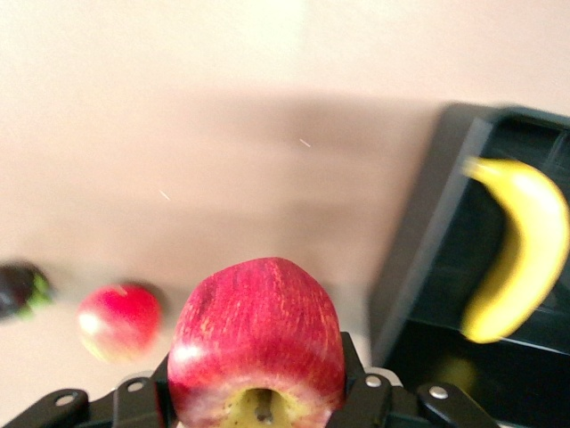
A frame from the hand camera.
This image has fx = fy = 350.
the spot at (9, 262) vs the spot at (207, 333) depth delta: 280 millimetres
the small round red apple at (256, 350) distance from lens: 102 millimetres
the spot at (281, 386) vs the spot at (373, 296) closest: the spot at (281, 386)
